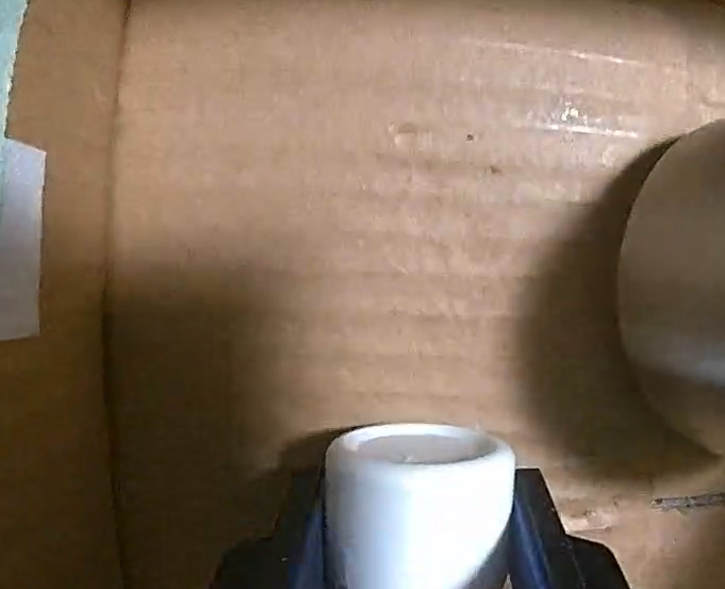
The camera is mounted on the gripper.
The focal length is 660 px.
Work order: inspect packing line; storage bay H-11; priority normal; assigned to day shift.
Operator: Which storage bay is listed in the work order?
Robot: The work order lists storage bay H-11.
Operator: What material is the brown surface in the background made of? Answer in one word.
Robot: Cardboard
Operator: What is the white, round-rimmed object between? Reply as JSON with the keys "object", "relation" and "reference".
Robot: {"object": "white round-rimmed object", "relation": "between", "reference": "dark gripper fingers"}
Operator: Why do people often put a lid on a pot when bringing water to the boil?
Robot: A lid keeps heat in, so the water boils faster and uses less energy.
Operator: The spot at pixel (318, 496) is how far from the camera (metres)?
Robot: about 0.112 m
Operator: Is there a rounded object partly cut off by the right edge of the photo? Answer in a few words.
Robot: Yes, there is one.
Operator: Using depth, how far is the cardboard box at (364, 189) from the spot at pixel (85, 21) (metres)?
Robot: about 0.064 m
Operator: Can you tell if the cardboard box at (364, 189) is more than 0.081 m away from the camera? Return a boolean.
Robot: true
